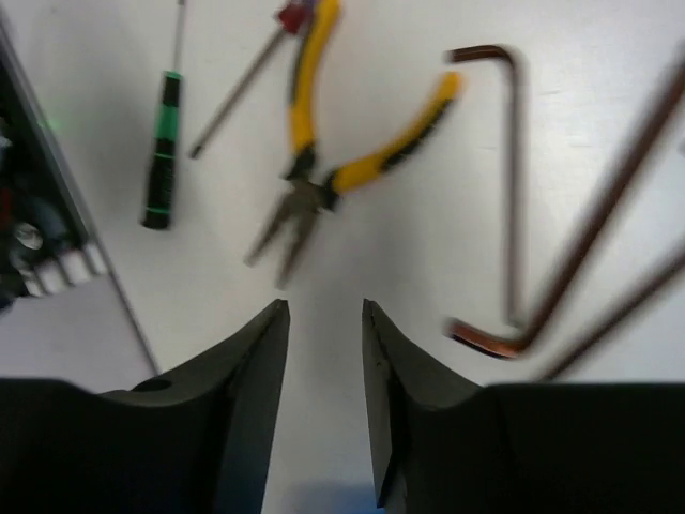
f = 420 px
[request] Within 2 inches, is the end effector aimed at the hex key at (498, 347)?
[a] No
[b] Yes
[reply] [a] No
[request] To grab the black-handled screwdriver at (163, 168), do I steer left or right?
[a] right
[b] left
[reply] [b] left
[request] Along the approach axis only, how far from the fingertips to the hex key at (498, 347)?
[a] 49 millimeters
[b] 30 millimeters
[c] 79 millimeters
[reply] [b] 30 millimeters
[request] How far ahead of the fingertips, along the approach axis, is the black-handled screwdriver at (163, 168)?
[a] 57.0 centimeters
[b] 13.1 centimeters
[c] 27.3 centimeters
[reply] [b] 13.1 centimeters
